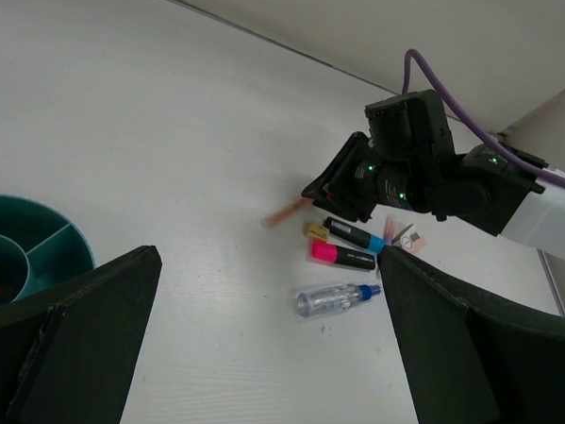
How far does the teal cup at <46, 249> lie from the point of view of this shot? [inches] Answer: 12.1in, roughly.
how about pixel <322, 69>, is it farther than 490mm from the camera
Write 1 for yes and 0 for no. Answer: 1
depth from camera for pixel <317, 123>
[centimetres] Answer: About 64.5cm.
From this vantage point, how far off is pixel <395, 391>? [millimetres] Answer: Somewhere near 483mm.
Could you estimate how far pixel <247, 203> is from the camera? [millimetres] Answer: Close to 509mm.
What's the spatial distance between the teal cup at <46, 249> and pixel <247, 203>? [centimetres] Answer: Best guess: 25.5cm.
